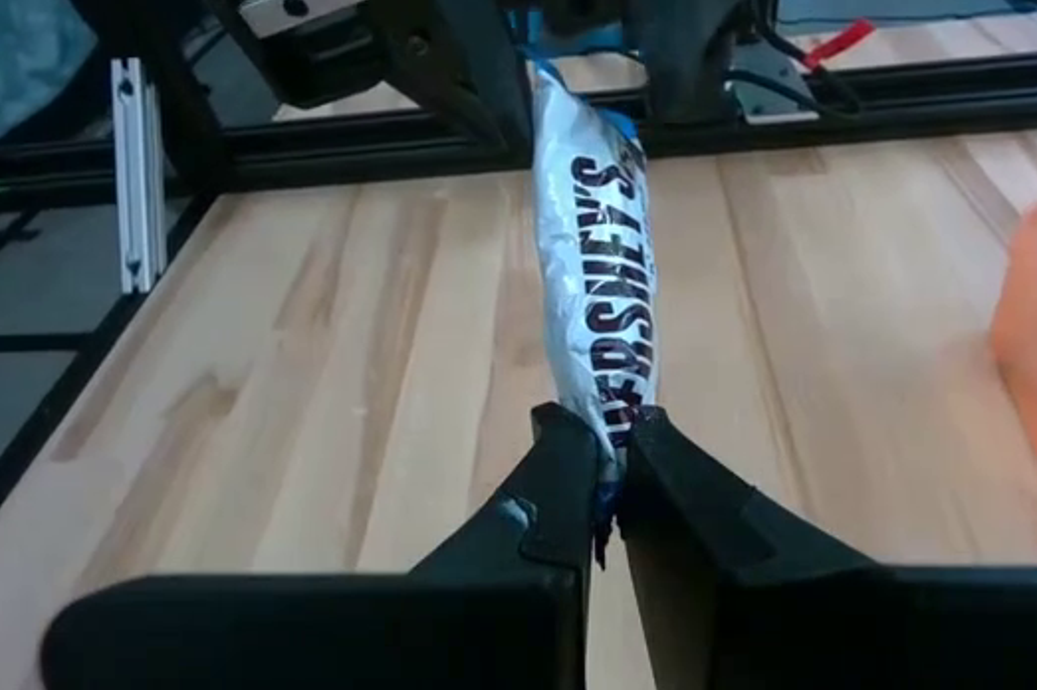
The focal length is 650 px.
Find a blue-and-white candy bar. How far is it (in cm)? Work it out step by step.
Position in the image: (595, 278)
Edges: (582, 100), (616, 495)
Apparent size = √((616 − 582)² + (495 − 100)²) = 396 px
True size ≈ 6.3 cm
Depth = focal length × true size ÷ apparent size = 650 × 6.3 ÷ 396 = 10.3 cm
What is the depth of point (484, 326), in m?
0.36
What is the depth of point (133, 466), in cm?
31.6
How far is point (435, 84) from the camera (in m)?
0.18
